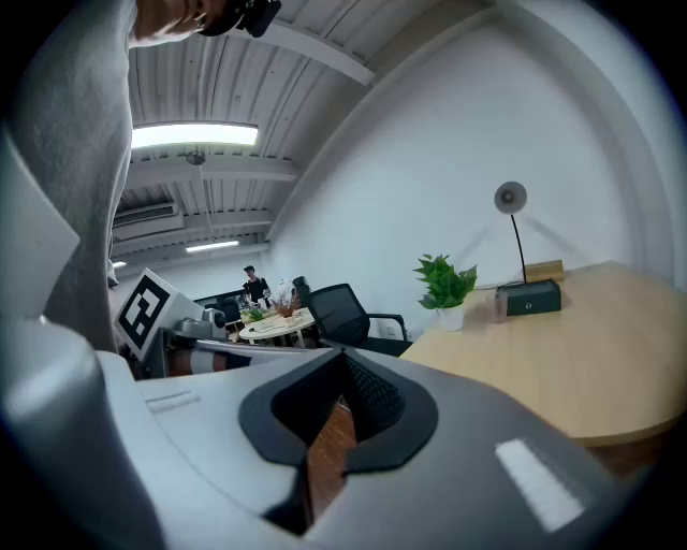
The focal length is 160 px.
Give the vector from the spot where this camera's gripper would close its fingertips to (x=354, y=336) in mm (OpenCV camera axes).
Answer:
(79, 446, 1113)

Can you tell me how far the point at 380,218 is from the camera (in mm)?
1358

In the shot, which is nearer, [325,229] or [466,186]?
[466,186]

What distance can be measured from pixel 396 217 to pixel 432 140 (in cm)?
63.1

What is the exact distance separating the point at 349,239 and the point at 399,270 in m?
0.671

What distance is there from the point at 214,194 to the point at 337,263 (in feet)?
8.057

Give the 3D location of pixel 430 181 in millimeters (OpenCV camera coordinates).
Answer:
(588, -635, 953)

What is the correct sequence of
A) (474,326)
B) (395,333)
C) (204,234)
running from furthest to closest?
(204,234) > (395,333) > (474,326)

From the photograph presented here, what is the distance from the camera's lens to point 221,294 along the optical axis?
12.045ft

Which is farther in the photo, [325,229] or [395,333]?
[325,229]

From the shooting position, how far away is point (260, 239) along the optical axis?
4363mm

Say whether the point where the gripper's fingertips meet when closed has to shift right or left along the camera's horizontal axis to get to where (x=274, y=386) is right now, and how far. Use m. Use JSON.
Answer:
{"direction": "left", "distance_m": 0.024}

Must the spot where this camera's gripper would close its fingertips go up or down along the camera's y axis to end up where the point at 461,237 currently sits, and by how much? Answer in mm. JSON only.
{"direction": "up", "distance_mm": 278}

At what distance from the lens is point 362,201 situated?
1467 mm

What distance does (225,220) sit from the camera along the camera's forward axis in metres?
2.817

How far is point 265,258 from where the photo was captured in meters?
4.407

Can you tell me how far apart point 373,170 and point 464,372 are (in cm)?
151.4

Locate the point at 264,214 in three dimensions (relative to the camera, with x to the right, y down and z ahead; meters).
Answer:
(-1.840, -1.338, 3.341)

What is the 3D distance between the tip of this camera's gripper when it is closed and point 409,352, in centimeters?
45.9

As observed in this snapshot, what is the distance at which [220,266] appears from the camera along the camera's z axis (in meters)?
3.727

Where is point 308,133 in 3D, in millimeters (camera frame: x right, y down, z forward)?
(-463, -1746, 1633)

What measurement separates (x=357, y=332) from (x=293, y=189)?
224.5 cm

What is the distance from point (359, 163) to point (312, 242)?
1.272 m

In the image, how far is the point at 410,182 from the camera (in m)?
1.066

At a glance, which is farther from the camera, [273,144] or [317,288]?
[317,288]

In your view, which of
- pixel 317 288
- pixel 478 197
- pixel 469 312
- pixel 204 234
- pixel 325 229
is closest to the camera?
pixel 469 312

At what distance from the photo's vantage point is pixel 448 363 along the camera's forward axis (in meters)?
0.350
